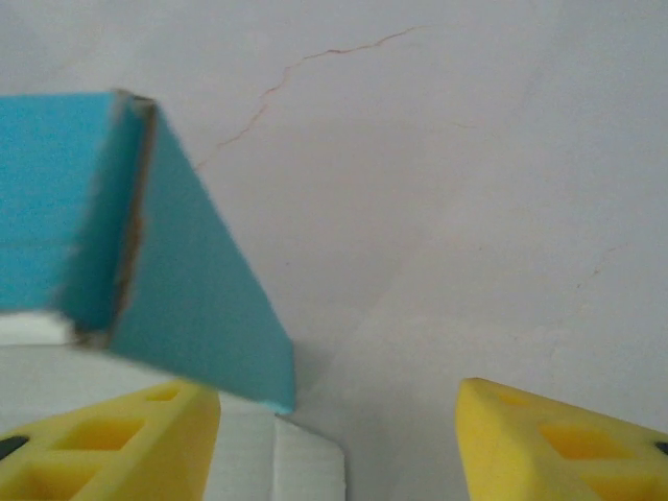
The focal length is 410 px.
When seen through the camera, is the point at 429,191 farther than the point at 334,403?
Yes

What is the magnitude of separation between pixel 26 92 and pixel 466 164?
24.0 cm

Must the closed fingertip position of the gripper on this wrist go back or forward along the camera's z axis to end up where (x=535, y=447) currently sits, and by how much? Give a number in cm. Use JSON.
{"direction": "back", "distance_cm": 3.1}

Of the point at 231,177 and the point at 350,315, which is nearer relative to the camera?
the point at 350,315

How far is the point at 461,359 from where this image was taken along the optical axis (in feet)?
0.501

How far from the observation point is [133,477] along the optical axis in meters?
0.058

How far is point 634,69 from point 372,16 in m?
0.133

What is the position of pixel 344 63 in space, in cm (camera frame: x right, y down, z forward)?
(0.7, -9.8, 21.3)

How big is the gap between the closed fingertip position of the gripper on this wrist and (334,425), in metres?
0.062

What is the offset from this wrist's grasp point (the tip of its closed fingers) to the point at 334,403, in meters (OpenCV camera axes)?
(0.000, 0.023, 0.057)

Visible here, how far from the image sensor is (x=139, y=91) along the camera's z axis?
0.723 ft

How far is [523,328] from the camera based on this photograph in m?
0.155

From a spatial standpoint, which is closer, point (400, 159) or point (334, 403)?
point (334, 403)

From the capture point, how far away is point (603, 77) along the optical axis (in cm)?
19.5

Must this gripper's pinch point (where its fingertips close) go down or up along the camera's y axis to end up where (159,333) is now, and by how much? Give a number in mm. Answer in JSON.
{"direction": "up", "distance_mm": 24}

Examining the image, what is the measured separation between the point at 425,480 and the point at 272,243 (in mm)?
107

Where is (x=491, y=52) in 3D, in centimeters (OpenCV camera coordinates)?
(8.1, -10.0, 20.7)

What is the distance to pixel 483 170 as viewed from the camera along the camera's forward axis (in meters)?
0.182

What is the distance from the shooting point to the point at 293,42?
8.75 inches

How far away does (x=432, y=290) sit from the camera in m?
0.164

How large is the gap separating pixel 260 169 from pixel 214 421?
12.7 cm

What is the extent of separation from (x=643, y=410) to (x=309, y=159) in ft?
0.534

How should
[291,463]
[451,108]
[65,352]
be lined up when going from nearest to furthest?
[291,463], [65,352], [451,108]

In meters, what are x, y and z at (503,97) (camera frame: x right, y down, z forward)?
(0.082, -0.073, 0.196)

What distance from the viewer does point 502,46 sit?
8.18 inches

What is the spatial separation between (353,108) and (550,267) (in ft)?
0.379

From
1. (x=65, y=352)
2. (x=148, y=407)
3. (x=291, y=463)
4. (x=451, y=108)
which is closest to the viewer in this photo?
(x=148, y=407)
